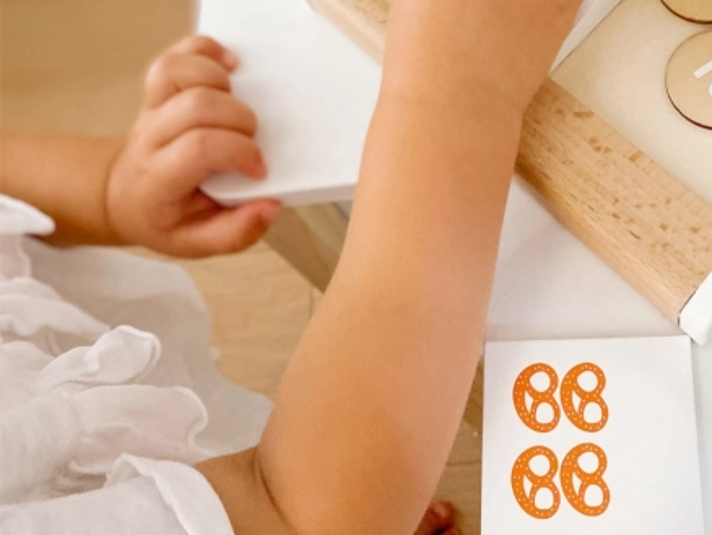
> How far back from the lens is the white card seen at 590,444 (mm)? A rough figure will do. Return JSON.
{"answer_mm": 466}
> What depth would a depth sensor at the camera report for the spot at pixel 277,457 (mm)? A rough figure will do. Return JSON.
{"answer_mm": 454}
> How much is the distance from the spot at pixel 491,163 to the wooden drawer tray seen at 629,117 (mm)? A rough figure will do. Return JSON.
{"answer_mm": 46}
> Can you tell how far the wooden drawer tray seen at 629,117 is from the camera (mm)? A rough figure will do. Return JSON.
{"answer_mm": 483}
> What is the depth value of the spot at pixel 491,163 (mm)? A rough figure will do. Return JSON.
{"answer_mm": 477}
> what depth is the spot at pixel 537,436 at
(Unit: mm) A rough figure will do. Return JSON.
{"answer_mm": 469}
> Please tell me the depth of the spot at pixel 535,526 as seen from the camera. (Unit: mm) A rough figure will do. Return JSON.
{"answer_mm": 459}
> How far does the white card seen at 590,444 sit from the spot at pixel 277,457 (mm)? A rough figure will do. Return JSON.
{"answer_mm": 93}
